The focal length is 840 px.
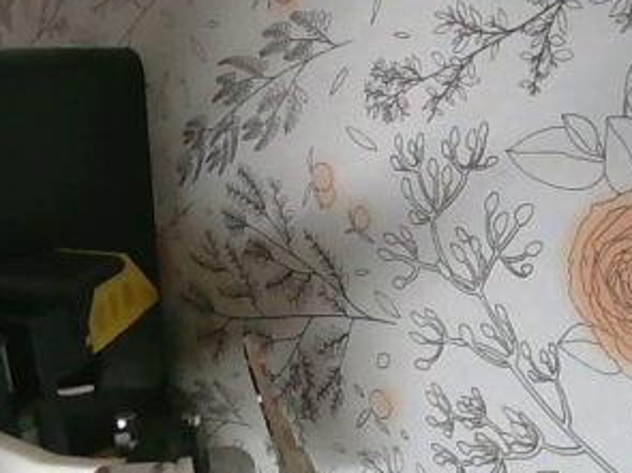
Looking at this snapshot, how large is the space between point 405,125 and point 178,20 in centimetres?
12.3

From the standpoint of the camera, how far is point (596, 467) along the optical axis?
0.627ft

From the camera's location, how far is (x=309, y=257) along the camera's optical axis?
264 mm

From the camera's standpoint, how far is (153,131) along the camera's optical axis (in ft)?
1.099

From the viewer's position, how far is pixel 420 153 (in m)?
0.221

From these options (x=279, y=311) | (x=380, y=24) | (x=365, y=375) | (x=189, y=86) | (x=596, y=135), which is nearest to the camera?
(x=596, y=135)

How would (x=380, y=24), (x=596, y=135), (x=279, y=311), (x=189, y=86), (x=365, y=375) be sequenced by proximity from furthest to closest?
(x=189, y=86), (x=279, y=311), (x=365, y=375), (x=380, y=24), (x=596, y=135)

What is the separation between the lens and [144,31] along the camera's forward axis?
0.329 metres

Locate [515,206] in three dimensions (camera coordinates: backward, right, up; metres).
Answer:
(-0.199, 0.047, 0.007)

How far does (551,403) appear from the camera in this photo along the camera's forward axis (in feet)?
0.651

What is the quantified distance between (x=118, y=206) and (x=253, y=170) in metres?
0.075

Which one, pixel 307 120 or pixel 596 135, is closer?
pixel 596 135

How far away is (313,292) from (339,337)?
1.7 centimetres

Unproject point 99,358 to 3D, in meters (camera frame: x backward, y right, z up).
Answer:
(-0.318, -0.082, -0.046)

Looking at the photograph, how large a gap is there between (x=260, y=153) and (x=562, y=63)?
0.394 ft

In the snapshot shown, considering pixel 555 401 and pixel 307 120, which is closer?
pixel 555 401

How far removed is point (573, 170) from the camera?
18.5cm

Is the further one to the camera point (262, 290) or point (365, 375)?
point (262, 290)

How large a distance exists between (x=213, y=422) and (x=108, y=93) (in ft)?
0.443

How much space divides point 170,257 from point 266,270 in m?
0.068

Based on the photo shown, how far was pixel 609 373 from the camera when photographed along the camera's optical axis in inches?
7.29

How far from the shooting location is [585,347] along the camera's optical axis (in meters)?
0.189

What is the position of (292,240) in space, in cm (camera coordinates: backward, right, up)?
(-27.0, -0.8, -0.1)
